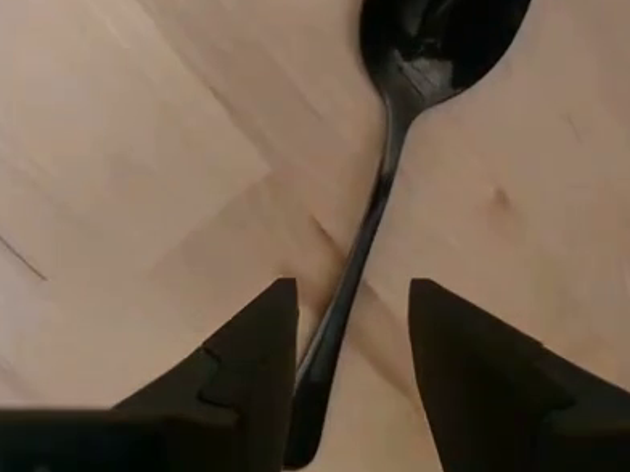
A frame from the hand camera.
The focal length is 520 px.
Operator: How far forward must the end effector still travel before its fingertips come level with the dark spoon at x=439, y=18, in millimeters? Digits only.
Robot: 37
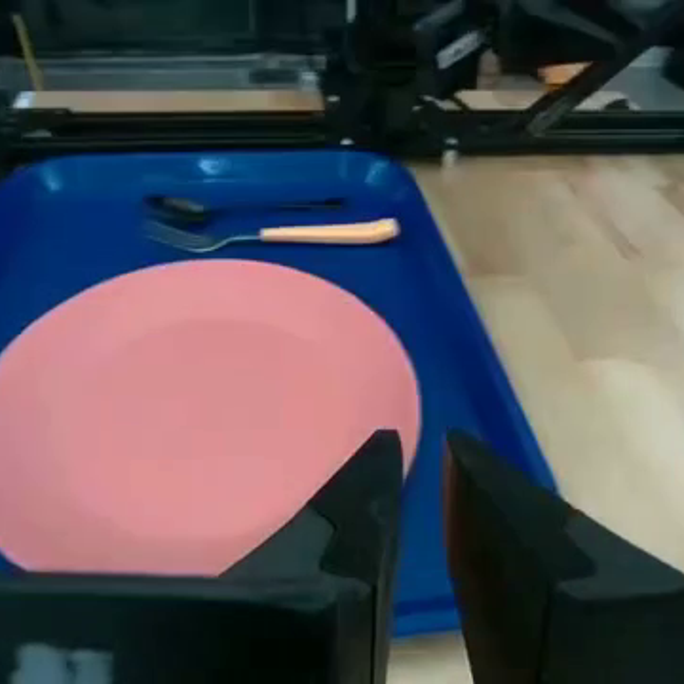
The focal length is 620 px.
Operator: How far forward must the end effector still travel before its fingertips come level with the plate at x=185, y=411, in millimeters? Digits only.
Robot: 244
